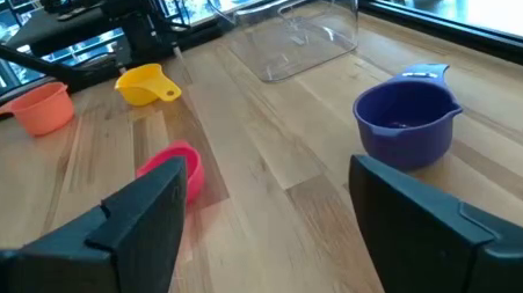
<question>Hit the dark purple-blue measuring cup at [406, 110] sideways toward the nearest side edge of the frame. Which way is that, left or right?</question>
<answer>Right</answer>
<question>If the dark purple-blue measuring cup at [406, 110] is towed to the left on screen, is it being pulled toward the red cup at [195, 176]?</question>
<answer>Yes</answer>
